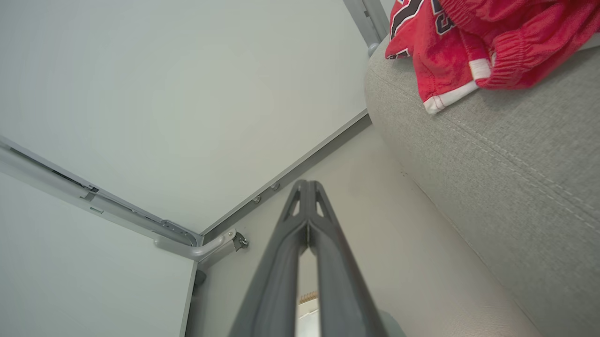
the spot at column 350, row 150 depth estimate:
80.0 cm
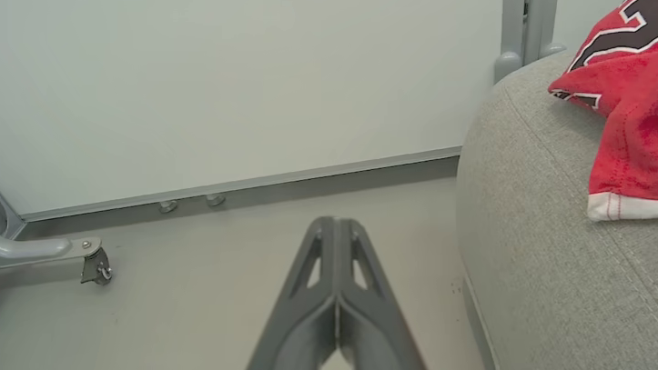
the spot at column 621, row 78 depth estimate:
28.2 cm
